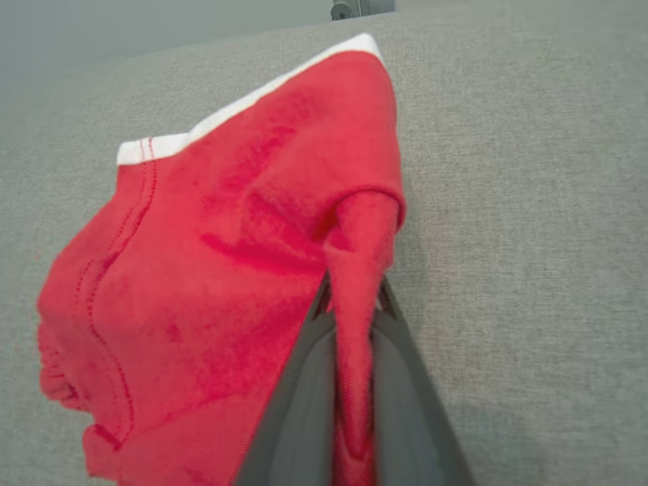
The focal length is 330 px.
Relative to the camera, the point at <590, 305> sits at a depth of 12.7 cm.
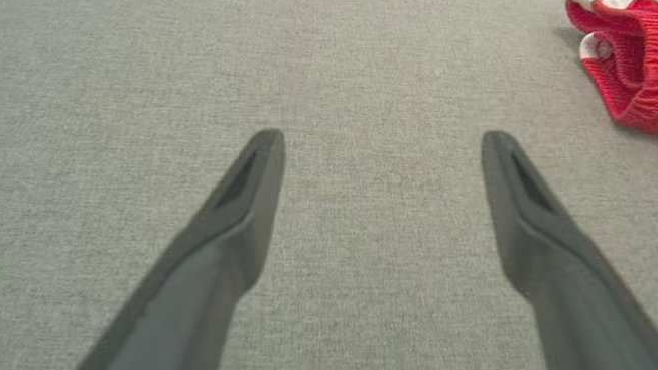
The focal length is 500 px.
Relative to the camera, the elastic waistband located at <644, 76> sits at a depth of 24.9 cm.
